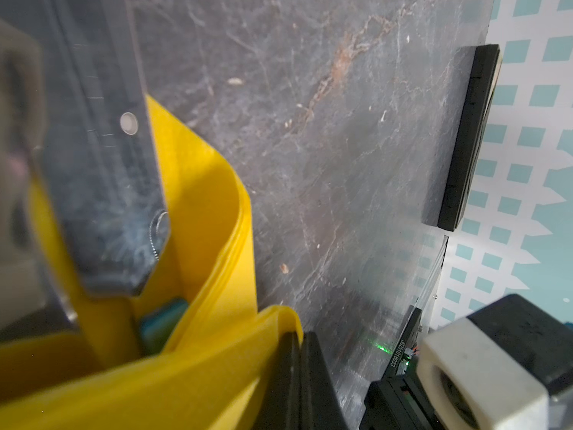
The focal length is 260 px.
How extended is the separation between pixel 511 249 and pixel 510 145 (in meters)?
0.193

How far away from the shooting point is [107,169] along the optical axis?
0.052m

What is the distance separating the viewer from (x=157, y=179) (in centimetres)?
6.0

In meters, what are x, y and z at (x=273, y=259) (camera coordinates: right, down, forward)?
(-0.005, 0.016, 0.100)

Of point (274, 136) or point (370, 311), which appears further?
point (370, 311)

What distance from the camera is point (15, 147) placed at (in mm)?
42

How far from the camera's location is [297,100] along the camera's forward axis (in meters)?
0.088

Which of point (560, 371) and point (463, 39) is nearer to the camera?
point (560, 371)

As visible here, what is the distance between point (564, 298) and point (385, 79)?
1.969ft

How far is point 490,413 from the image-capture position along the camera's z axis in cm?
7.4

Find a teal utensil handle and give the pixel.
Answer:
[162, 317]

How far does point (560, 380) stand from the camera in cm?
7.3

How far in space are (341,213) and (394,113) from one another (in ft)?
0.244

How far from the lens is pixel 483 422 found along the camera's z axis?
0.254 feet

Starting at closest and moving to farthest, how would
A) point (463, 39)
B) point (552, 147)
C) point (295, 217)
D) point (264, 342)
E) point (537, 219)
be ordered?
point (264, 342) → point (295, 217) → point (463, 39) → point (552, 147) → point (537, 219)

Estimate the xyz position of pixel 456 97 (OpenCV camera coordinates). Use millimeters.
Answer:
(204, -132, 291)

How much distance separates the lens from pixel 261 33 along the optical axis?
0.229ft

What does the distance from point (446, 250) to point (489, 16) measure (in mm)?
423
